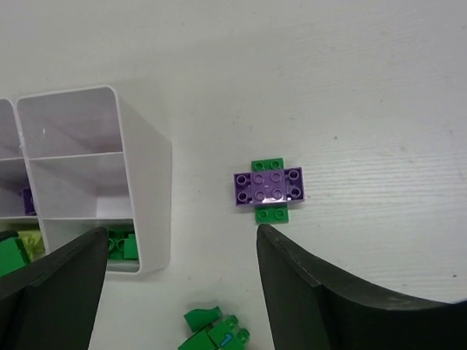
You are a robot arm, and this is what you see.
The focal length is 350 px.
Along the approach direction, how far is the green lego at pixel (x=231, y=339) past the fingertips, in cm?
1.2 cm
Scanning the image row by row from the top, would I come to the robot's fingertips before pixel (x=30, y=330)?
yes
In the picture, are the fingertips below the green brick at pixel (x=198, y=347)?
no
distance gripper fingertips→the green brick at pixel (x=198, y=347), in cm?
20.7 cm
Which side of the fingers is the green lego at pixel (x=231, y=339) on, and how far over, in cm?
3.9 cm to the right
